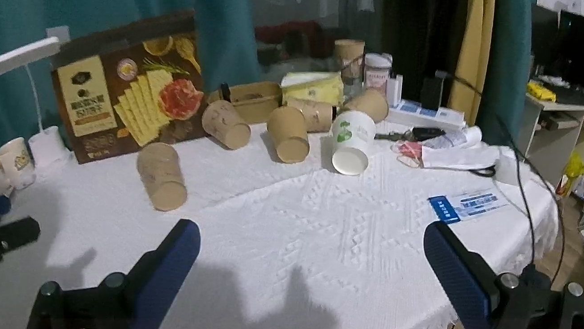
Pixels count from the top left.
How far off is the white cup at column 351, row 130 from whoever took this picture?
about 0.405 m
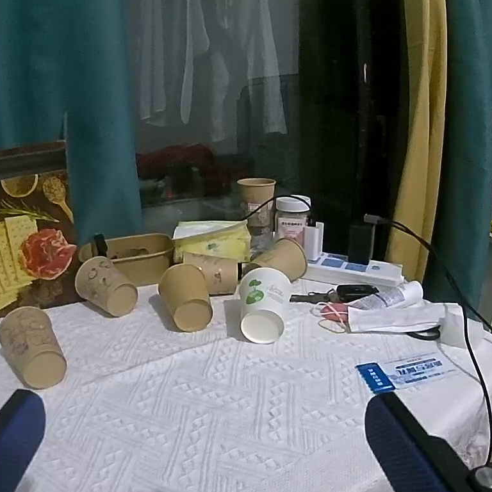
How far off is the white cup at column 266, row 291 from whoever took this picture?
about 0.489 m
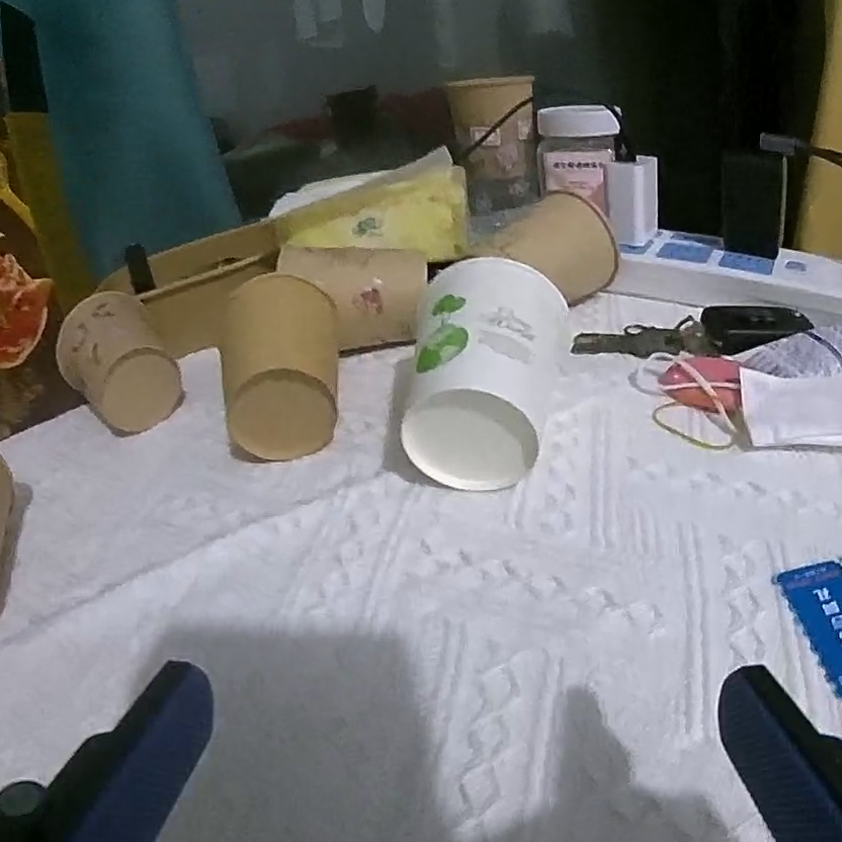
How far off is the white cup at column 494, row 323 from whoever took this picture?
about 0.238 m
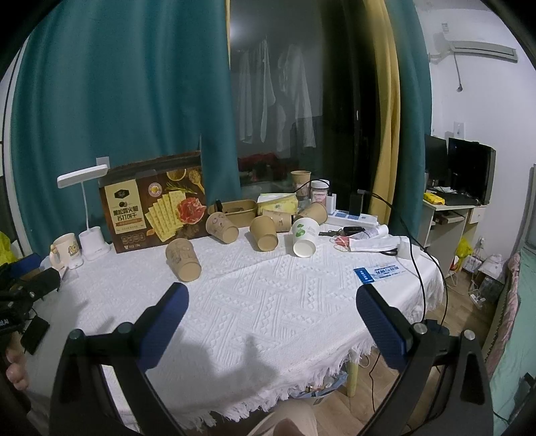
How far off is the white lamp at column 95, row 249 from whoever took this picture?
about 0.495 m
